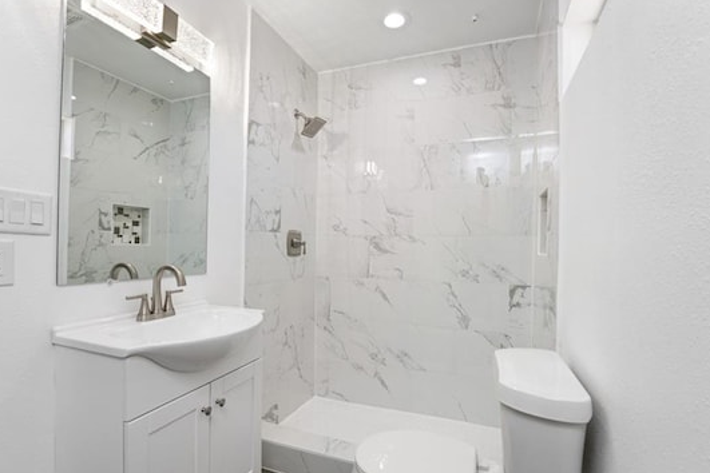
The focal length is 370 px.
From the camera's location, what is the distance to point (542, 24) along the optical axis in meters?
2.01

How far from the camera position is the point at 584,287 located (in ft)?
3.43

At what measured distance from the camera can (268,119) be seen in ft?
7.24

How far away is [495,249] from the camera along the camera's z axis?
2290mm

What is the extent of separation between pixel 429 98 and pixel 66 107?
6.51ft

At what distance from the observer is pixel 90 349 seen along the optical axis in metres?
1.08

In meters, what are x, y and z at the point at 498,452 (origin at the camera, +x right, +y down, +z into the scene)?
(0.79, 1.19, 1.99)

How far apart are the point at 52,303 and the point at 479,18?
2384 mm

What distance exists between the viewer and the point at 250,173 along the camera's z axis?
2.05 m

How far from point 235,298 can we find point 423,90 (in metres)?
1.80

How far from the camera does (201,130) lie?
1756 mm

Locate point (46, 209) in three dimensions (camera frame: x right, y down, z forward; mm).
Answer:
(-954, -83, 1142)

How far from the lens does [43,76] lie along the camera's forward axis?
45.2 inches

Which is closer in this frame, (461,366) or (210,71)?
(210,71)

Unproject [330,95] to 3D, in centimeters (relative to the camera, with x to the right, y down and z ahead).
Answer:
(-18, -104, 275)

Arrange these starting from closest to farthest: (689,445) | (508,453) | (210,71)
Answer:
(689,445)
(508,453)
(210,71)

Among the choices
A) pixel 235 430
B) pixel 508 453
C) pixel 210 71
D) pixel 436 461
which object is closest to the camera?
pixel 508 453

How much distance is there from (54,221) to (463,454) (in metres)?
1.56

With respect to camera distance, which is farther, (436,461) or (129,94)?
(129,94)

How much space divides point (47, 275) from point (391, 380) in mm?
2012

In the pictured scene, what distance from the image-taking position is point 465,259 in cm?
235

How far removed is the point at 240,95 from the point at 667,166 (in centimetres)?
192

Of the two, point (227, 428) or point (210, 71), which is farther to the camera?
point (210, 71)
